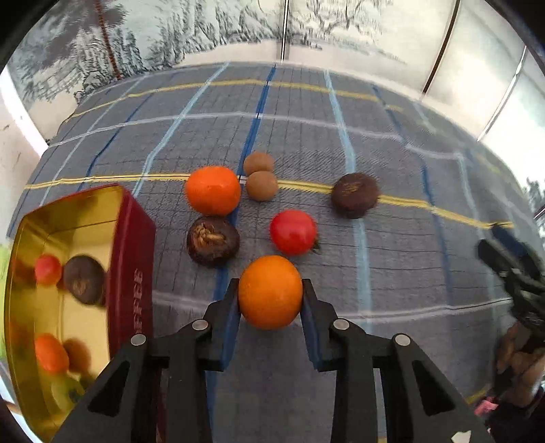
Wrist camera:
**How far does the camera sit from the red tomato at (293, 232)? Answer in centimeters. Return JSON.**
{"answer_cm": 13.3}

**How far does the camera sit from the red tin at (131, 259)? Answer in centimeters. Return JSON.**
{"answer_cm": 10.9}

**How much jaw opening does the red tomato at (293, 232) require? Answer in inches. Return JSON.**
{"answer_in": 1.3}

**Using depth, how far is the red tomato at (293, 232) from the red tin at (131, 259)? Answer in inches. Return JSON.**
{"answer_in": 4.1}

